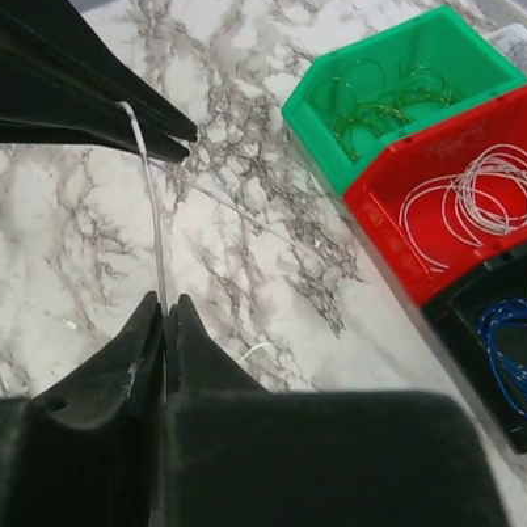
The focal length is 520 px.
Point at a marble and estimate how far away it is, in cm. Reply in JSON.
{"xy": [36, 253], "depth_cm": 53.6}
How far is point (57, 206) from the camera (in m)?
0.560
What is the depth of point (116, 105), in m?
0.139
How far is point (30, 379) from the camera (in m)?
0.470
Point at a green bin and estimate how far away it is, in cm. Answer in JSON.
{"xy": [412, 76], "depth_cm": 53.9}
